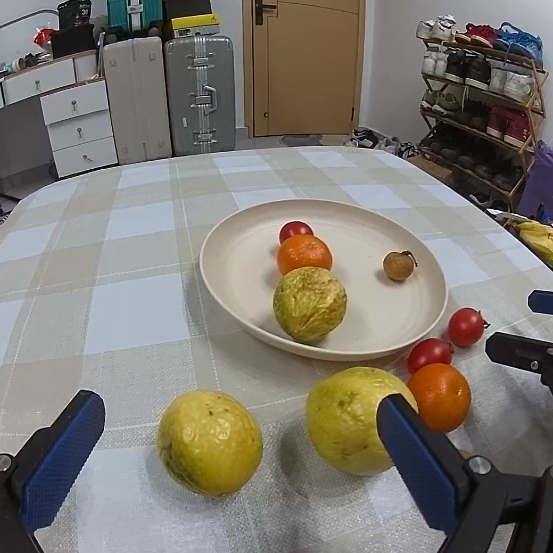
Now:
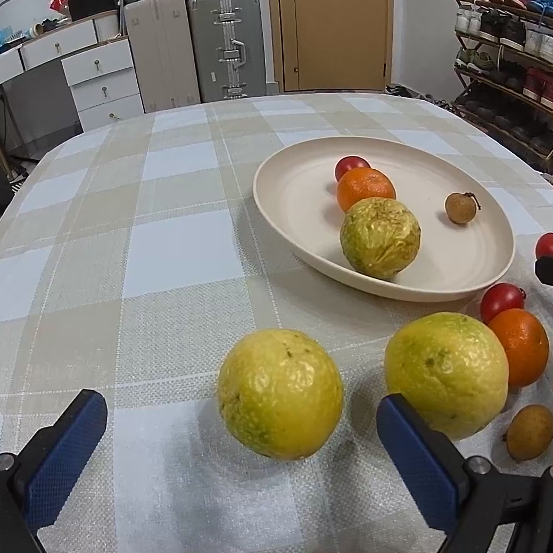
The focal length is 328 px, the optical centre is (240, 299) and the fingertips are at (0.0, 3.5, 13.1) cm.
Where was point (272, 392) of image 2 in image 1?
[196, 443]
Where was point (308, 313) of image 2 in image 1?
[242, 372]
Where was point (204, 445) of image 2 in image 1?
[150, 484]
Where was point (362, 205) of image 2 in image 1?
[292, 276]
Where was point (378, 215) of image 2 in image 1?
[304, 286]
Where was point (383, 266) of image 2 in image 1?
[308, 331]
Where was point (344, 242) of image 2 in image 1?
[275, 309]
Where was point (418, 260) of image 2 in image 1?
[346, 321]
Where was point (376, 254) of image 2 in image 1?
[301, 322]
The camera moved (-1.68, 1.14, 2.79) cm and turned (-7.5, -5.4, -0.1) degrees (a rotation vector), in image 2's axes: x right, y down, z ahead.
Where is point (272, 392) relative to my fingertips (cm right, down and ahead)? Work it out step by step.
In image 1: (196, 443)
Lens distortion: too large to triangulate
Depth by eye ≈ 10.5 cm
Right of the camera = (x − centre x) × depth ÷ focal length = (272 − 240) × 10.5 ÷ 328 = 1.0 cm
Down from the camera = (y − centre y) × depth ÷ focal length = (392 − 299) × 10.5 ÷ 328 = 3.0 cm
From the fingertips = (right, down, depth) − fingertips = (1.0, 3.0, 10.5) − (0.0, 3.5, 13.1) = (1.0, -0.5, -2.6) cm
Between the fingers? maybe
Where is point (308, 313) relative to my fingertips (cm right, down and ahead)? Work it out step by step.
In image 1: (242, 372)
Lens distortion: small
With the camera's turn undone = (242, 372) rotated by (7.5, 5.4, 0.1) degrees = (273, 328)
Shift in x = 273 − 308 = -35 px
Pixels from centre = 273 − 240 = 33 px
Depth = (focal length × move right − pixels from centre × move ahead) ÷ shift = (328 × (-1.68) − 33 × 2.79) ÷ (-35) = (-551.04 − 92.07) ÷ (-35) = -643.11 ÷ (-35) = 18.4 cm
Right of the camera = (x − centre x) × depth ÷ focal length = (308 − 240) × 18.4 ÷ 328 = 3.8 cm
Down from the camera = (y − centre y) × depth ÷ focal length = (313 − 299) × 18.4 ÷ 328 = 0.8 cm
From the fingertips = (right, down, depth) − fingertips = (3.8, 0.8, 18.4) − (0.0, 3.5, 13.1) = (3.8, -2.7, 5.3) cm
Between the fingers? no
